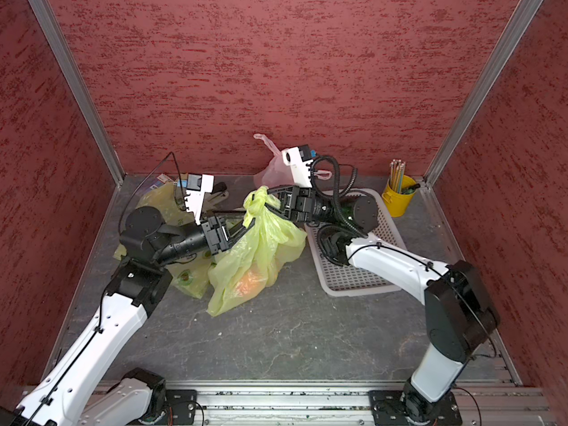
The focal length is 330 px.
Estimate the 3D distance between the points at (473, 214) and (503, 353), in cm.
40.3
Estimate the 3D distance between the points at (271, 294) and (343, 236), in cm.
38.6
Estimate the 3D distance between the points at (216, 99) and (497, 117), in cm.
82.0
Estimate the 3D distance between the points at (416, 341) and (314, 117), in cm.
71.6
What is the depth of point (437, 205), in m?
1.220
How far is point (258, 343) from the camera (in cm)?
85.1
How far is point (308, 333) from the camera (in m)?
0.867
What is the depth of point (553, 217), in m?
0.748
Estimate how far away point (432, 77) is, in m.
0.958
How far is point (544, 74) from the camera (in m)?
0.776
